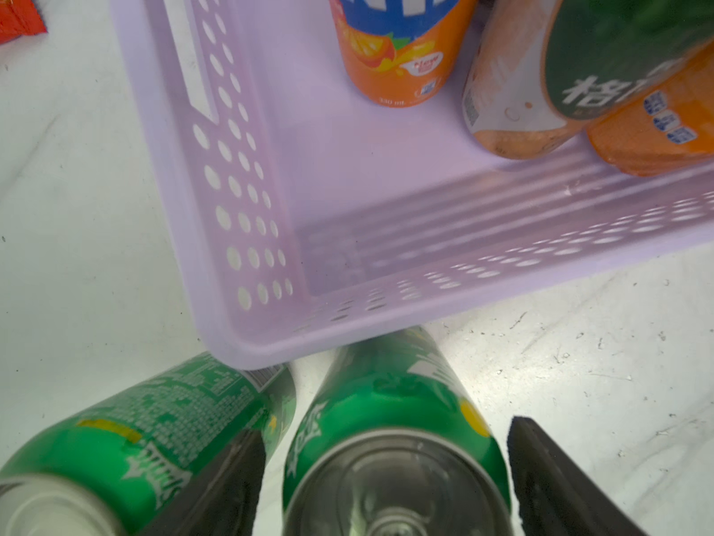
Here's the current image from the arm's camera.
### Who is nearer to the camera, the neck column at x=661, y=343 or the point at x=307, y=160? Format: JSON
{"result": null}

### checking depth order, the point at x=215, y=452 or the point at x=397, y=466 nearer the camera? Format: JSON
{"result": "point at x=397, y=466"}

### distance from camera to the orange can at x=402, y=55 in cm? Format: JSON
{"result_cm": 12.1}

